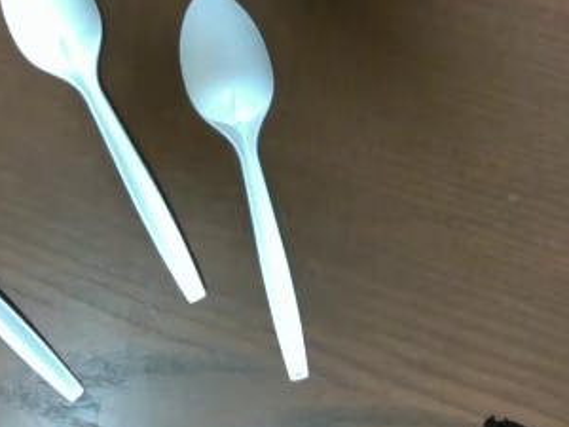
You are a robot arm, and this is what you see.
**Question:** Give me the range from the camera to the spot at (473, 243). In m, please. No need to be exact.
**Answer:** 0.28 metres

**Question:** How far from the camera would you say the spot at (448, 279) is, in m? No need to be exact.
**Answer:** 0.28 metres

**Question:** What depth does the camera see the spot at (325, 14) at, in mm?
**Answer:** 271 millimetres

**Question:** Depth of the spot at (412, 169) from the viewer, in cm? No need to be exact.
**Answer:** 28 centimetres

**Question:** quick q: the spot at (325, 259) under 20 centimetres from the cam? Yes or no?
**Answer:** No

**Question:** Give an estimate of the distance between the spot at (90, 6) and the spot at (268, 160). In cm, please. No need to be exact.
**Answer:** 10 centimetres

